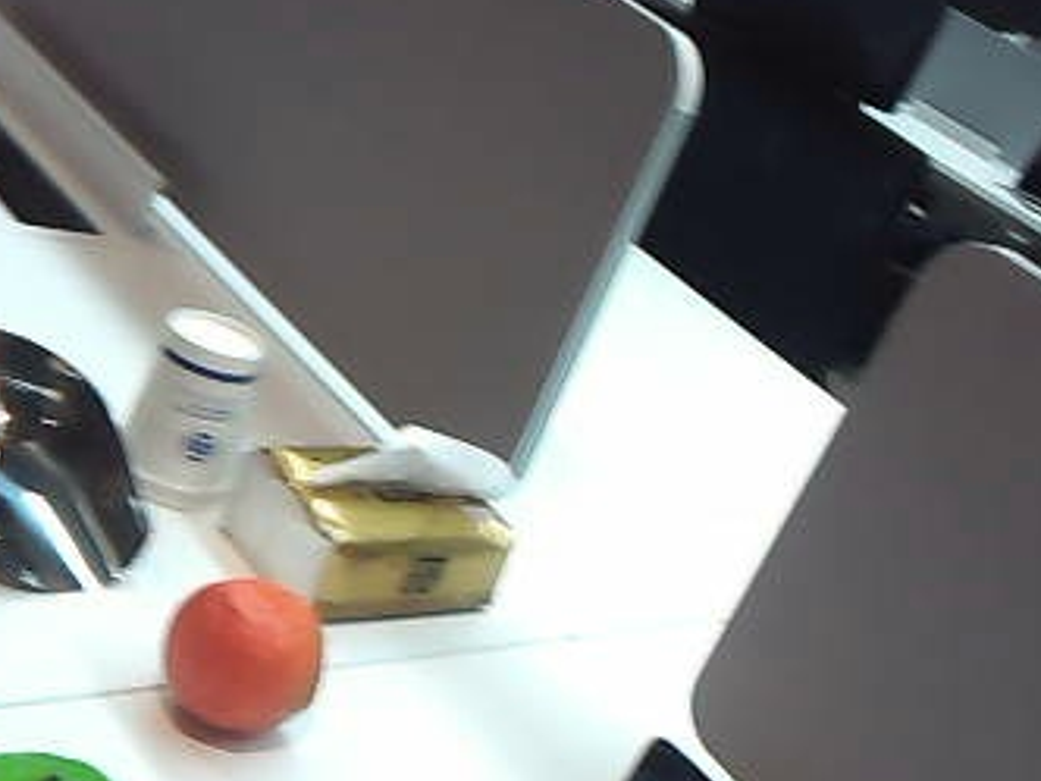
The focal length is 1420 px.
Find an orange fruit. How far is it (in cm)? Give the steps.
Location: (243, 647)
Edge pixels: (167, 657), (324, 657)
Size in pixels = 324 - 167 = 157 px
Physical size ≈ 7.0 cm
Depth = focal length * physical size / size in pixels = 1420 * 7.0 / 157 = 63.3 cm
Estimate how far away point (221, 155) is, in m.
1.098
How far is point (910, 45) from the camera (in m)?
1.865
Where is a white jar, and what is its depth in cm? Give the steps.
Location: (189, 428)
Edge pixels: (166, 504), (228, 319)
Size in pixels = sqrt((228 - 166)^2 + (504 - 319)^2) = 195 px
Physical size ≈ 11.2 cm
Depth = focal length * physical size / size in pixels = 1420 * 11.2 / 195 = 81.6 cm
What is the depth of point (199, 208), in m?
1.124
